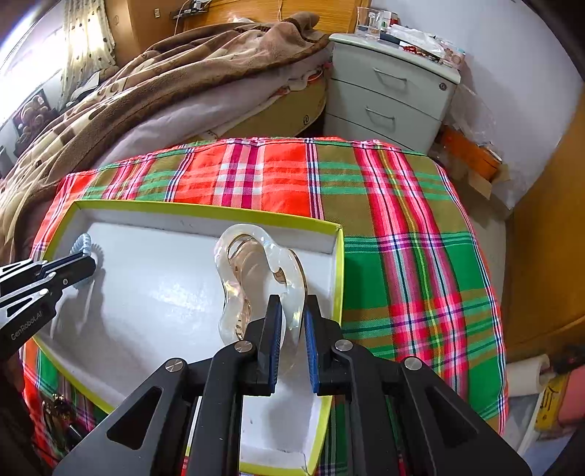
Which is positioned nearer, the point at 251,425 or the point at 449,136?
the point at 251,425

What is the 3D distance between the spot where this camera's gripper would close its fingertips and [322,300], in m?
0.03

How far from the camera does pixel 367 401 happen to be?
4.8cm

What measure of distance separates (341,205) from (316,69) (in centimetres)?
69.1

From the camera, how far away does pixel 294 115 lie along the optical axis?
622 millimetres

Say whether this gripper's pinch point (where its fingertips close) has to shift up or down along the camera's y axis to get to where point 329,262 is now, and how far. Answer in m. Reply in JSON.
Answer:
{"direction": "up", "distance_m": 0.025}

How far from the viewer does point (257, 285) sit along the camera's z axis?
14.6 cm

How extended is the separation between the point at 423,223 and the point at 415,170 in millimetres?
77

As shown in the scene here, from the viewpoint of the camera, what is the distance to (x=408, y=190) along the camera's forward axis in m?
0.20

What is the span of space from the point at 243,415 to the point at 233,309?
7.1 cm

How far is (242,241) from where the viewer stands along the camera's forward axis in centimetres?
13.2

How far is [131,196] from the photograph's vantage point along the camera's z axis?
0.621ft

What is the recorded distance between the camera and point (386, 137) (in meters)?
0.63

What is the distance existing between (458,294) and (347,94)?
0.69 m

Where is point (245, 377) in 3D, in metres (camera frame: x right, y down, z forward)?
(-0.015, 0.043, 0.064)

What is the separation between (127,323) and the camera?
0.13 metres

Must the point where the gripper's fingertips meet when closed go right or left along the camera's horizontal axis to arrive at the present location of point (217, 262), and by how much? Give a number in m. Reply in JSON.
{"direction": "left", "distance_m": 0.043}

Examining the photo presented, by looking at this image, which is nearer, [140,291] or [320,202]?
[140,291]

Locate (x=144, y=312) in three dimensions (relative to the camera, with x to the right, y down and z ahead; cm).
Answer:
(-10.8, 4.9, 13.5)

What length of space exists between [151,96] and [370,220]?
19.86 inches

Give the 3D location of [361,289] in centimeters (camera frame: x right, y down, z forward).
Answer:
(4.9, 3.0, 15.1)

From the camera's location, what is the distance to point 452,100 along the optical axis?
551 mm

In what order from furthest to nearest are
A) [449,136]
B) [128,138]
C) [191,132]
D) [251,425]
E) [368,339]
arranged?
[449,136] → [191,132] → [128,138] → [368,339] → [251,425]

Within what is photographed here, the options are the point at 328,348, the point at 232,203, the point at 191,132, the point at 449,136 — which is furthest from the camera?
the point at 449,136

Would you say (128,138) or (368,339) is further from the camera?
(128,138)

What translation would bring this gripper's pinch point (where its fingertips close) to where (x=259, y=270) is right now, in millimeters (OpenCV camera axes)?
(-22, -20, 20)

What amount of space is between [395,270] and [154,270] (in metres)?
0.19
